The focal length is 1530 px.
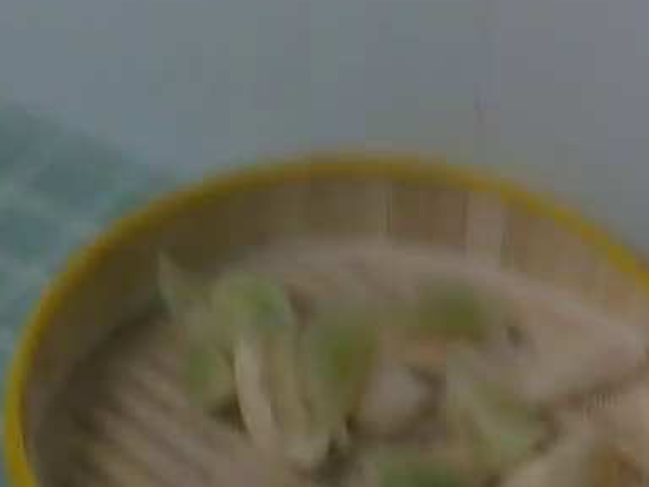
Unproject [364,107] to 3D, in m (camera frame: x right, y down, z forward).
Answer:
(0.017, -0.059, 0.673)

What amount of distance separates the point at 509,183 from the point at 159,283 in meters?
0.15

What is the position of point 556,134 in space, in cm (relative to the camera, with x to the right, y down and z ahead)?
(9.3, -4.4, 62.8)

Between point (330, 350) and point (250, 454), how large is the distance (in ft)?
0.17

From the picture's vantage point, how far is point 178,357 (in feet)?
2.06

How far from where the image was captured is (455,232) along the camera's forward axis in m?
0.66

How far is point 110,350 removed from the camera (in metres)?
0.63

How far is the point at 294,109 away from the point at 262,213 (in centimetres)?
6.3

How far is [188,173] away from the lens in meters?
0.75

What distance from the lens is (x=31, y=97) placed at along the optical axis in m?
0.78

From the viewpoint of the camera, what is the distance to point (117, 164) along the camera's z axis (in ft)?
2.55

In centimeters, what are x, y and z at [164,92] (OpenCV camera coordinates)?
(-7.6, -7.1, 73.0)

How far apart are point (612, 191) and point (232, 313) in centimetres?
16.2

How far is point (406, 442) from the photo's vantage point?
0.59 meters

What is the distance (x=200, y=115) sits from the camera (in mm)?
726

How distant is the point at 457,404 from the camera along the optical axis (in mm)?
589
